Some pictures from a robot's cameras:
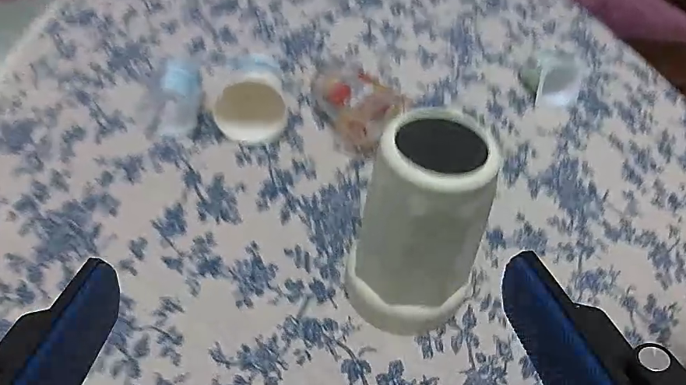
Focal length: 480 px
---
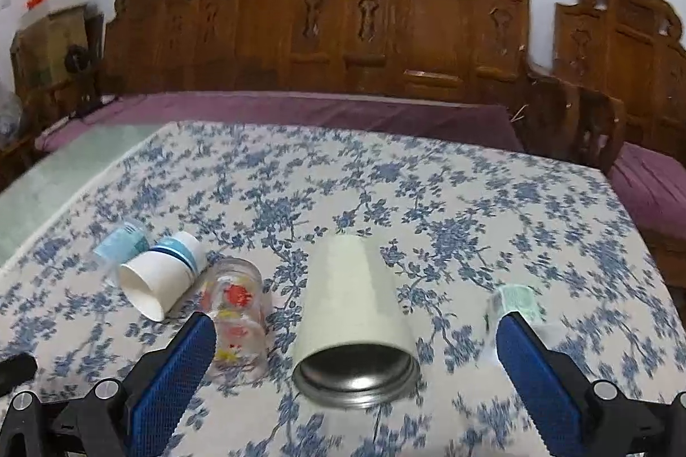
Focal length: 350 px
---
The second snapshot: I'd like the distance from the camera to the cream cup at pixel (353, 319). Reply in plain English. Estimated at 0.219 metres.
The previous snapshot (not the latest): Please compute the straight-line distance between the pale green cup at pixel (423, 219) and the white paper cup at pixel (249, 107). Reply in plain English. ~0.246 metres
